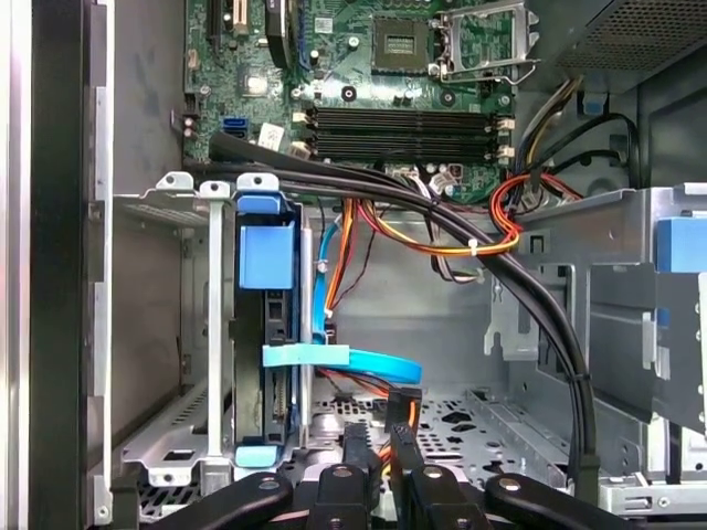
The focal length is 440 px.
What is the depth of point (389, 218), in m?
0.342
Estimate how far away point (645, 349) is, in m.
0.184
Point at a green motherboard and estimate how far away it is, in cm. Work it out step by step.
Pixel: (357, 72)
Opposite edges: (185, 98), (513, 102)
Span in pixels = √((513 − 185)² + (102 − 98)²) = 328 px
True span ≈ 24.3 cm
Distance from the camera = focal length × true span / span in pixels = 440 × 24.3 / 328 = 32.6 cm
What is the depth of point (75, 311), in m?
0.162
